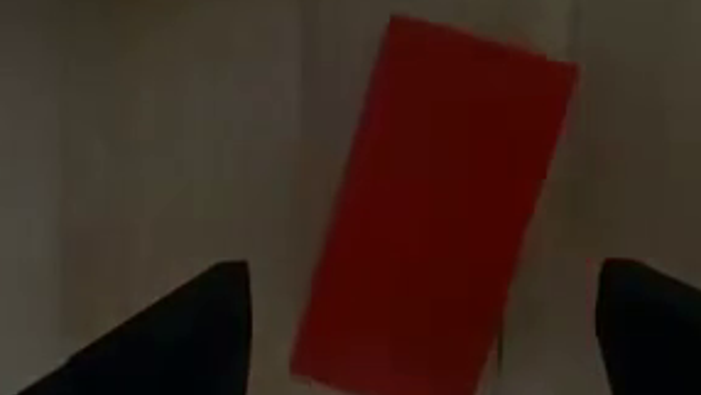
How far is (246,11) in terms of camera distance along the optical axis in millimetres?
140

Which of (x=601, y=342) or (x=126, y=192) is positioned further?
(x=126, y=192)

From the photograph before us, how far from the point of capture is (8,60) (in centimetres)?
14.8

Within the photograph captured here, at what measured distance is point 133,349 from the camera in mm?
77

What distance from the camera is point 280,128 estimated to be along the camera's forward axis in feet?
0.47

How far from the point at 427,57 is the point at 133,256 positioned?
6.6cm

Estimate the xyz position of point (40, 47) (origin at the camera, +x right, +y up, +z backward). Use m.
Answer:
(-0.058, 0.028, -0.147)

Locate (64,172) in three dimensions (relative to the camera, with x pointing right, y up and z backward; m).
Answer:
(-0.054, 0.005, -0.149)

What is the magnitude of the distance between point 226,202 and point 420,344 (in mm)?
45

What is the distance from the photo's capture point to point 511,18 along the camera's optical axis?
0.13m

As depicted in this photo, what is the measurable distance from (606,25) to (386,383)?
6.9 cm

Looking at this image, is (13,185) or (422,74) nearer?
(422,74)

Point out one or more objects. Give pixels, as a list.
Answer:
- red bar (435, 219)

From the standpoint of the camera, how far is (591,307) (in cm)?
13.7

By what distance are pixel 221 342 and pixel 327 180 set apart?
2.23 inches

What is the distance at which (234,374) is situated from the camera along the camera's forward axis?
95mm

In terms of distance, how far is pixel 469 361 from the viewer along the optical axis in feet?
0.41

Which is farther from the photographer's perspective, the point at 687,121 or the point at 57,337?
the point at 57,337
